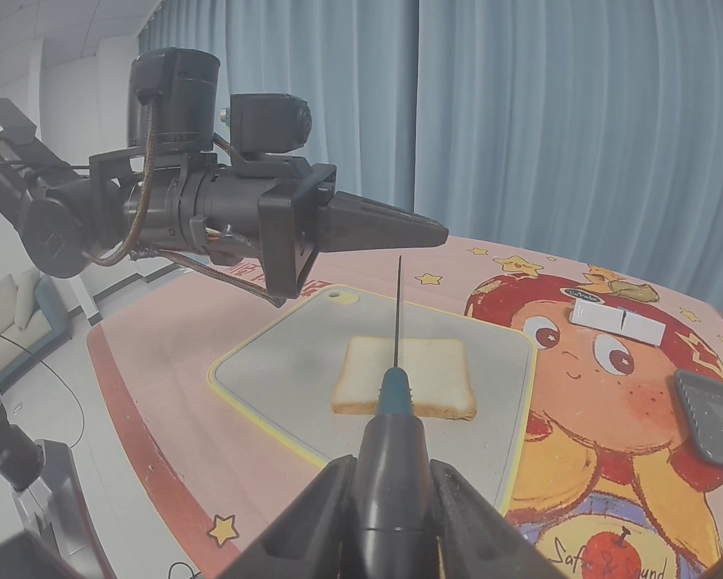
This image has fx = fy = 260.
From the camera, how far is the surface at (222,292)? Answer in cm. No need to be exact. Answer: 38 cm
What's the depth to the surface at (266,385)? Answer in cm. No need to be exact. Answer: 20 cm
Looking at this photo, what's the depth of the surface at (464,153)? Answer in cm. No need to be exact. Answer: 87 cm
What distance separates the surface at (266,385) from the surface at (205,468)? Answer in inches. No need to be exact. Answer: 3 in
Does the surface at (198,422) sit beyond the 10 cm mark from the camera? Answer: yes
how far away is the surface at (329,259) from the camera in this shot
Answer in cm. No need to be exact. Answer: 45 cm
